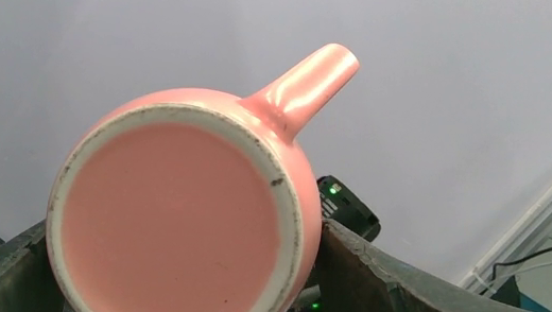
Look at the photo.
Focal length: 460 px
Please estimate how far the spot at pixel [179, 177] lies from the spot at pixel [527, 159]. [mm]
about 821 millimetres
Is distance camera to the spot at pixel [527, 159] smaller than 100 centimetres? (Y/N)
Y
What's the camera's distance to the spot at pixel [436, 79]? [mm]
about 774 millimetres
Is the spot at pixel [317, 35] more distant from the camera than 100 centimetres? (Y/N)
N
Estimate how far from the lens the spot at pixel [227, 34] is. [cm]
about 74.2 centimetres
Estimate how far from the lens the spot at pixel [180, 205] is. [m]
about 0.098 metres
